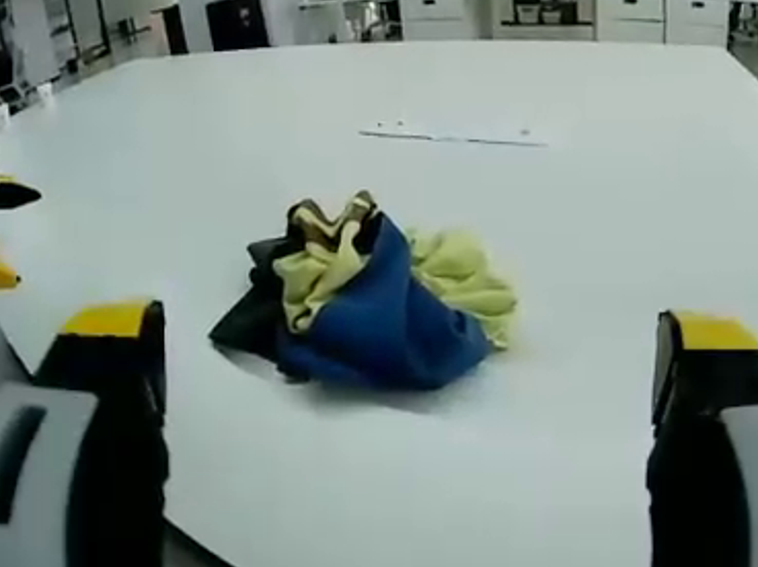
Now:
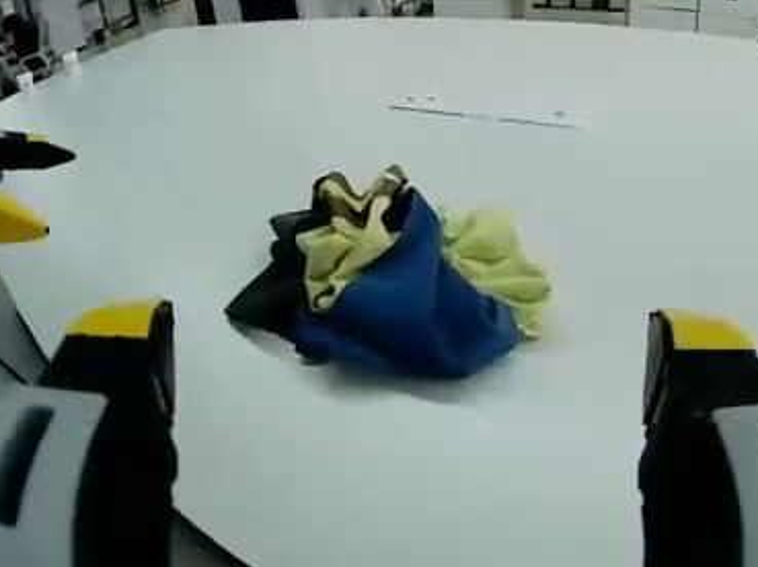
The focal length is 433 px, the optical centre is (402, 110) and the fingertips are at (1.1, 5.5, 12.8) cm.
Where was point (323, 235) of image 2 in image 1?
[298, 260]
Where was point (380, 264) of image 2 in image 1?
[352, 286]
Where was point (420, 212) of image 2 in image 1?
[388, 235]
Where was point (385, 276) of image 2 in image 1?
[357, 297]
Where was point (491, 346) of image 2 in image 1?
[462, 358]
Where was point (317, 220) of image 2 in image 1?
[292, 246]
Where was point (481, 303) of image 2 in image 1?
[450, 317]
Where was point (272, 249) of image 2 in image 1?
[251, 275]
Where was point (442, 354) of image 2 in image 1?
[416, 368]
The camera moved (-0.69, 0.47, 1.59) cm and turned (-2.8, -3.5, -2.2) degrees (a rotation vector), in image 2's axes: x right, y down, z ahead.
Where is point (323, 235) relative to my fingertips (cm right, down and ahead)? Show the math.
In image 1: (298, 260)
Lens distortion: small
Corrected for the turn = (298, 260) rotated by (2.8, 3.5, 2.2) degrees = (322, 231)
Disparity in y = 231 − 235 = -4 px, too small to triangulate
Depth by eye ≈ 31.8 cm
Right of the camera ≈ -6.0 cm
Down from the camera ≈ 9.6 cm
From the fingertips = (right, down, depth) − fingertips = (-6.0, 9.6, 31.8) − (1.1, 5.5, 12.8) = (-7.1, 4.1, 19.0) cm
Between the fingers? no
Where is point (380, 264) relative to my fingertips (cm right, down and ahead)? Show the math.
In image 1: (352, 286)
Lens distortion: small
Corrected for the turn = (352, 286) rotated by (2.8, 3.5, 2.2) degrees = (373, 259)
Disparity in x = 373 − 380 = -7 px, too small to triangulate
Depth by eye ≈ 28.6 cm
Right of the camera ≈ -1.5 cm
Down from the camera ≈ 10.7 cm
From the fingertips = (right, down, depth) − fingertips = (-1.5, 10.7, 28.6) − (1.1, 5.5, 12.8) = (-2.6, 5.2, 15.8) cm
Between the fingers? no
